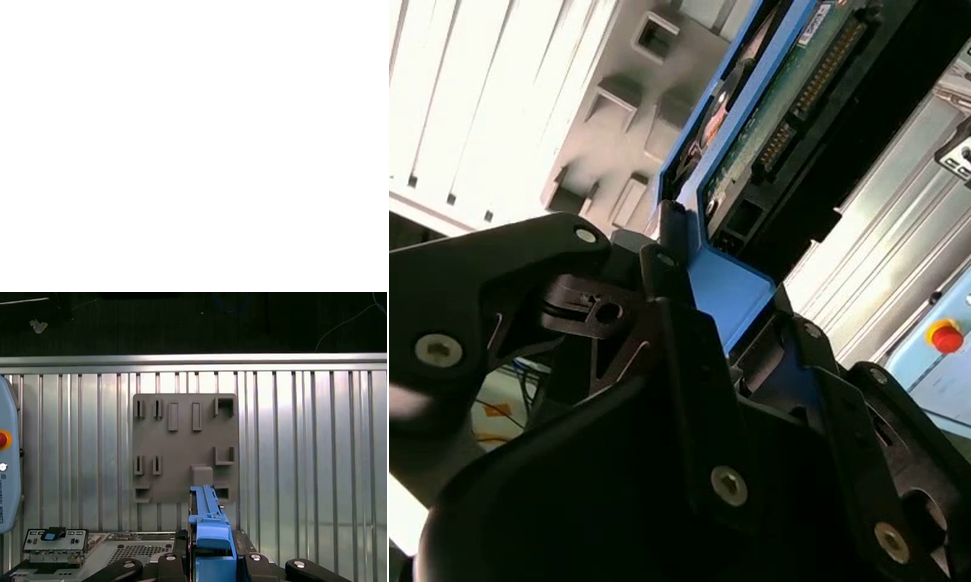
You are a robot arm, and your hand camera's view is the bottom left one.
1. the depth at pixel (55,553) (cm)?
35.3 cm
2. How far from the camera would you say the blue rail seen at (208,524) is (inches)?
5.1 in
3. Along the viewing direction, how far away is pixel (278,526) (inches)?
19.1 in
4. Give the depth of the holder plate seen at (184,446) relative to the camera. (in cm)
47.2 cm
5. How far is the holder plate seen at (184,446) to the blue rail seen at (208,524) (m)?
0.345 m
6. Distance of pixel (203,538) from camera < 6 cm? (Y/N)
N
